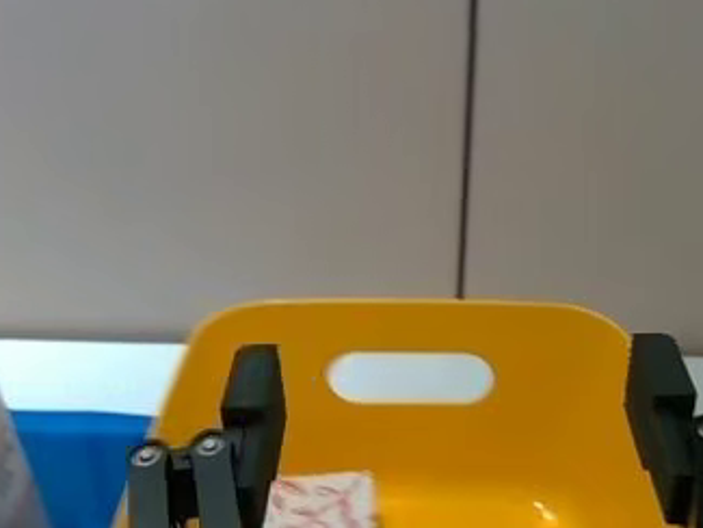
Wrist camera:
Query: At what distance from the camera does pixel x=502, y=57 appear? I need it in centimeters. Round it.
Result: About 48 centimetres.
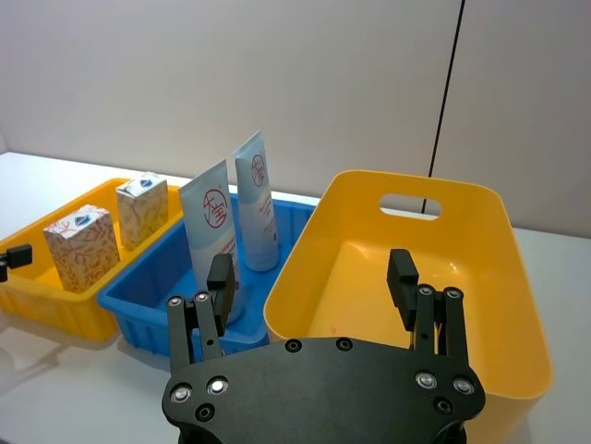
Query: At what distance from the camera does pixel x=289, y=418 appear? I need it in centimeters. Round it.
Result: About 10 centimetres.
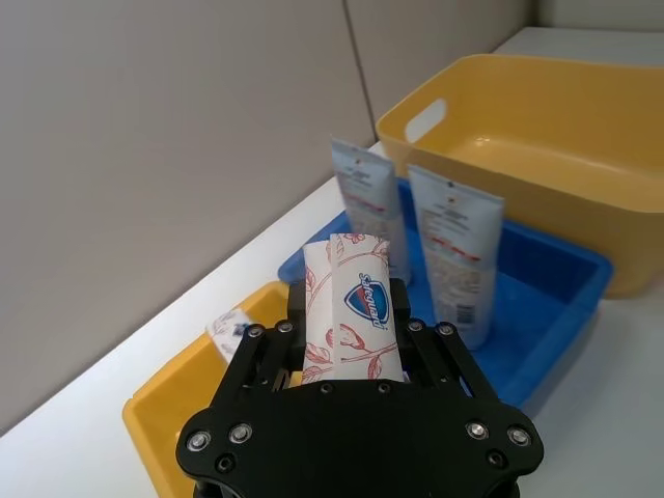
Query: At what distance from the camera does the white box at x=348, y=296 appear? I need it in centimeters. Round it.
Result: About 15 centimetres.
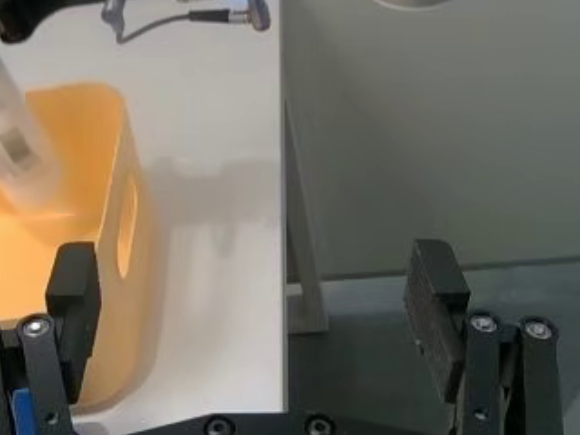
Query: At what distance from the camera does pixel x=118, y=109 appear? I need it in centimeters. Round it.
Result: About 43 centimetres.
